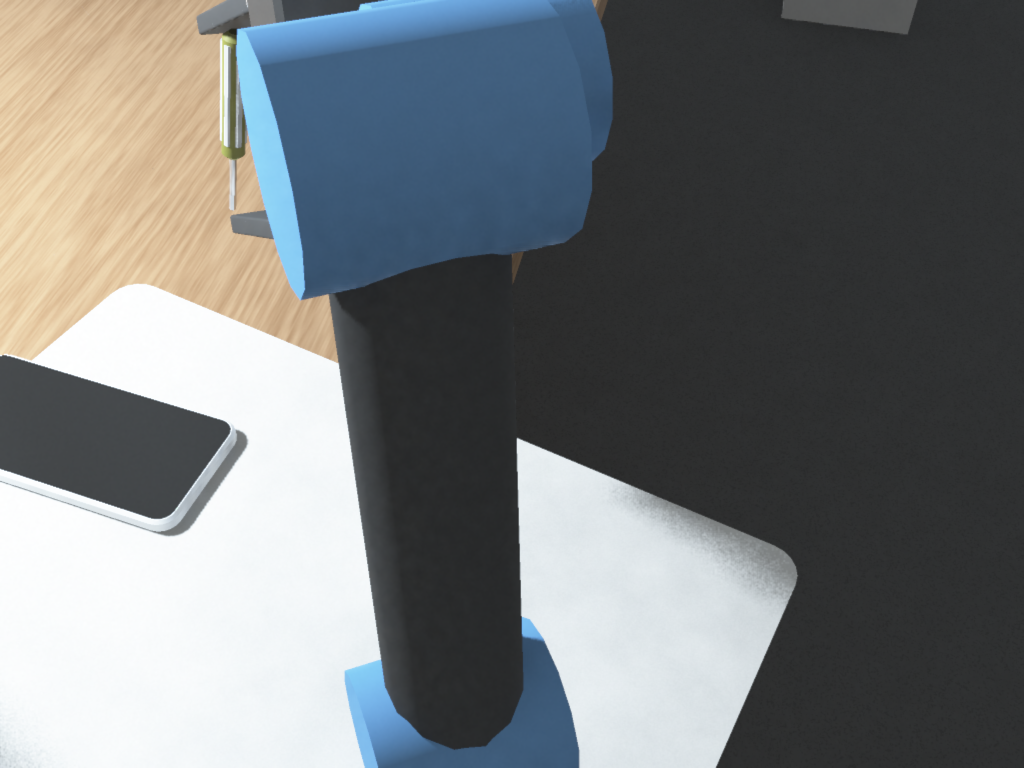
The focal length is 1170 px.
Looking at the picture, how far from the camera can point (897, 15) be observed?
7.229 ft

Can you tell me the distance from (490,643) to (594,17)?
17.4 centimetres

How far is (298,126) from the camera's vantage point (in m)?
0.212

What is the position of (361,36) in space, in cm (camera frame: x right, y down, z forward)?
(-2.9, -6.6, 22.2)

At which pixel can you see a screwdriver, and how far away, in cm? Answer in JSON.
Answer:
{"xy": [231, 110], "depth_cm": 57.3}

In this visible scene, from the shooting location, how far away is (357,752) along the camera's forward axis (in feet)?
1.566

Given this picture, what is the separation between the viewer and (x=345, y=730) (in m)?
0.484

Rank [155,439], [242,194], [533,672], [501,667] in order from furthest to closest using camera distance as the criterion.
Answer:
[242,194] > [155,439] > [533,672] > [501,667]

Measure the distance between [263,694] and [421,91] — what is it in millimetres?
344

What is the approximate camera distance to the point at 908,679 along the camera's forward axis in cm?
125.8

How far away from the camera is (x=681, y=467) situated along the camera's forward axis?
1.458m

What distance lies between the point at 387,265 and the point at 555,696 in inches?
6.73

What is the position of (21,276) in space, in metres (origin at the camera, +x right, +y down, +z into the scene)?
(-0.284, -0.062, 0.677)

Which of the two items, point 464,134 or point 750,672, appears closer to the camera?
point 464,134

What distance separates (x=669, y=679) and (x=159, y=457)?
10.49 inches

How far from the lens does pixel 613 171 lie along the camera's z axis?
189.4 cm

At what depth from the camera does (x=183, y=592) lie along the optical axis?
52.9 centimetres

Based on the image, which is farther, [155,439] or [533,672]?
[155,439]
